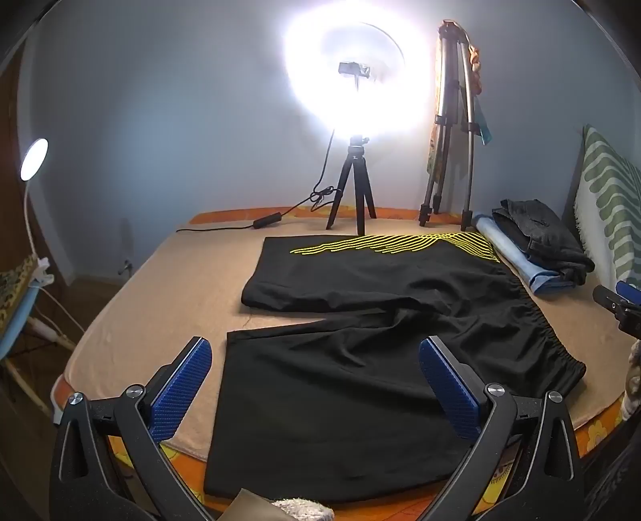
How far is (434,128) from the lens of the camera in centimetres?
43.4

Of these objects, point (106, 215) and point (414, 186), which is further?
point (106, 215)

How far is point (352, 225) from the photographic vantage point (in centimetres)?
53.1

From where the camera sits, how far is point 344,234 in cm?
50.1

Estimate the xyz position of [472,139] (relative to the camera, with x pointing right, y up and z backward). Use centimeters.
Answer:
(33.9, 27.2, -39.7)

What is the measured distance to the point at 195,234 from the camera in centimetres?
56.6

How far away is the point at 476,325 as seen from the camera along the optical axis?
26.7 centimetres

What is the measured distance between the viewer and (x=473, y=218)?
506 millimetres

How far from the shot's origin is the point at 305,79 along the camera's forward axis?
445 millimetres

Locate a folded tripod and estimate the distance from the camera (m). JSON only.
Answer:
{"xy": [441, 121], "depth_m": 0.391}

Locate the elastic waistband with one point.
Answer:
[537, 320]

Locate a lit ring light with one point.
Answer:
(356, 68)

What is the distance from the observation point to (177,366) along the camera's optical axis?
3.30 inches

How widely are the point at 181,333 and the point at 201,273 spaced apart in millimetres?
143

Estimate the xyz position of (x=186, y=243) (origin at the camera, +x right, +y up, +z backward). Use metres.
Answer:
(-0.306, 0.055, -0.531)

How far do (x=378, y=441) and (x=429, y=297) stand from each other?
0.663 ft

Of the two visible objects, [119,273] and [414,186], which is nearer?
[414,186]

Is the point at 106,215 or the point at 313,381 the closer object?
the point at 313,381

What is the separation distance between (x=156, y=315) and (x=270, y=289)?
200 millimetres

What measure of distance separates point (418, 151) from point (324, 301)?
45.4 cm
